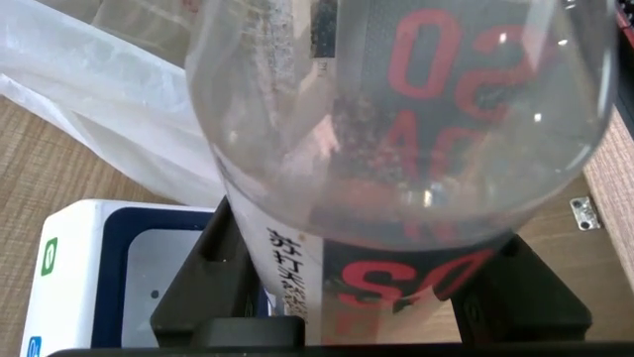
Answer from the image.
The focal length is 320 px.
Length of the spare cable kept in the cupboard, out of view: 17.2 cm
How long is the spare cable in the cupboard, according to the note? 17.2 cm
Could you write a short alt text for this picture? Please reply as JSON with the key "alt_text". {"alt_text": "Close-up from a gripper's camera of a clear container with a black, white and red label held between black jaws."}
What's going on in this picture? A black gripper holds a clear container with a printed label above a wood-grain surface, with a white and dark blue object and some pale plastic nearby.
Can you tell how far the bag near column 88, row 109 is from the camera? 152 millimeters
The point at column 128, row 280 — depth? 155 millimeters
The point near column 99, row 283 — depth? 148 millimeters
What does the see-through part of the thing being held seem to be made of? It seems to be made of clear plastic.
